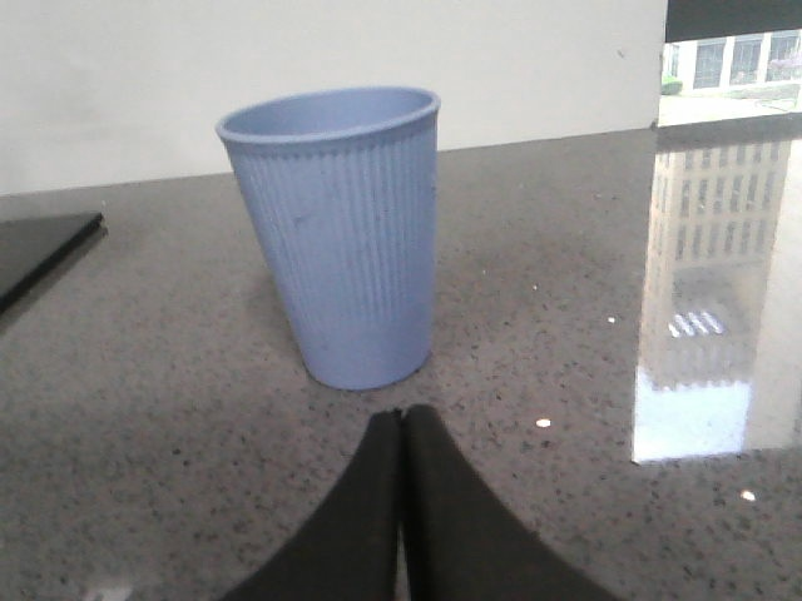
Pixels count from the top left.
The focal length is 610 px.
Move the jaws to point at the light blue ribbed cup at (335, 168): how far each way? [cm] Reply in plain English.
Answer: The offset is 2.2 centimeters to the left and 3.8 centimeters up.
With 7 centimeters more along my pointing direction, would I still be short of the light blue ribbed cup? Write 1 for yes and 0 for no.
Answer: 1
